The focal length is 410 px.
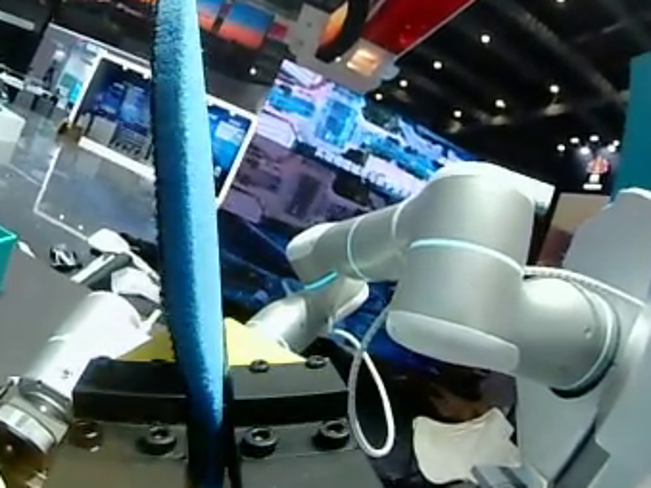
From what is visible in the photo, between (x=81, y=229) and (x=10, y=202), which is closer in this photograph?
(x=10, y=202)

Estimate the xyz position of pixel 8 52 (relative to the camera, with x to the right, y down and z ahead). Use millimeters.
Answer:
(-5396, -3204, 4869)

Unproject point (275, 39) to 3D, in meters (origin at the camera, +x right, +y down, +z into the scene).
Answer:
(-0.799, -3.698, 6.705)

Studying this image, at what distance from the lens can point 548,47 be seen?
5393 mm

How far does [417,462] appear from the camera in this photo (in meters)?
1.675

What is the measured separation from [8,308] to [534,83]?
26.219 ft

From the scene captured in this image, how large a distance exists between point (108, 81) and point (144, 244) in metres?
4.149

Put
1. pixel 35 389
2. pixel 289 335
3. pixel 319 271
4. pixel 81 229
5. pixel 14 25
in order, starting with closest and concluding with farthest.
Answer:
pixel 35 389, pixel 289 335, pixel 319 271, pixel 81 229, pixel 14 25

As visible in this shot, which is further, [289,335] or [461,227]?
[289,335]

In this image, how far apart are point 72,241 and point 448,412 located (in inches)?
146.03

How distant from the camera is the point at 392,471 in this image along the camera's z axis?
2.116 m

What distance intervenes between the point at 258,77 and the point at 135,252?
436.7cm

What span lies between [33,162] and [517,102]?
860.2cm

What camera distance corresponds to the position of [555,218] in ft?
21.721

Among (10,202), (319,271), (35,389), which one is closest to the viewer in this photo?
(35,389)

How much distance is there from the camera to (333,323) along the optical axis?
0.716 metres

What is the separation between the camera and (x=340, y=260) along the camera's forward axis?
0.627 meters

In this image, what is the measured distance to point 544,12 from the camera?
4.753m

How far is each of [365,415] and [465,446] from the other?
3.436 feet

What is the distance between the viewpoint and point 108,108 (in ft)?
20.062

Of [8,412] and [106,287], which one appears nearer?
[8,412]

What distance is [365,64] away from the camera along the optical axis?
6976 millimetres

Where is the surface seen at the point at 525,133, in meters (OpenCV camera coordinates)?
(4.201, -1.998, 7.420)
